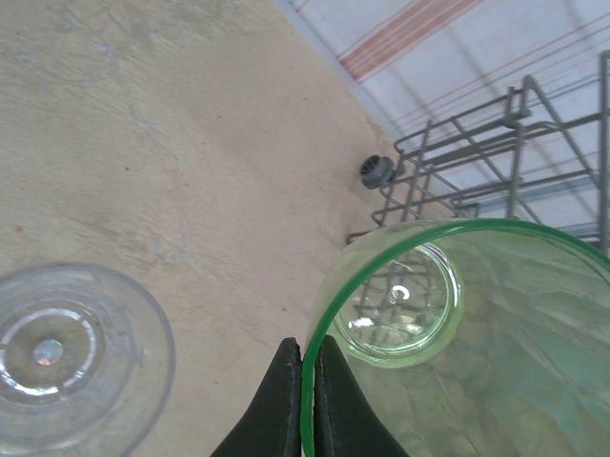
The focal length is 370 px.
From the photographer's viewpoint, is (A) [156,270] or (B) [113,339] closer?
(B) [113,339]

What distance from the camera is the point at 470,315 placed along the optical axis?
14.6cm

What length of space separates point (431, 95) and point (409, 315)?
0.335 m

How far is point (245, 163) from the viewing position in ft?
1.005

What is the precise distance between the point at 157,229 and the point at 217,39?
0.562ft

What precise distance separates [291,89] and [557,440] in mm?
319

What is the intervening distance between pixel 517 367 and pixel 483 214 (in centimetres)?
44.0

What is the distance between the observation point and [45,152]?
0.728ft

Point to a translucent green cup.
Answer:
(457, 333)

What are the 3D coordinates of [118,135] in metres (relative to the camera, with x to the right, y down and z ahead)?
(-0.123, -0.061, 0.250)

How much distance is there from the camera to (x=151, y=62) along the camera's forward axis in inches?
10.70

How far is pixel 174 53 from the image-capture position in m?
0.284

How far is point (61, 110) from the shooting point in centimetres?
23.1

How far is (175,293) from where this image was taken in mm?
255

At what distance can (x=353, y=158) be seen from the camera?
38.5 cm

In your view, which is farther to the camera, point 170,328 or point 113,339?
point 170,328

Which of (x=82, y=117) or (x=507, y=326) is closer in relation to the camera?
(x=507, y=326)

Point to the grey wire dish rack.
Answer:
[515,133]

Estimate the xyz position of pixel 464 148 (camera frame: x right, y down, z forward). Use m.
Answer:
(0.187, -0.090, 0.424)
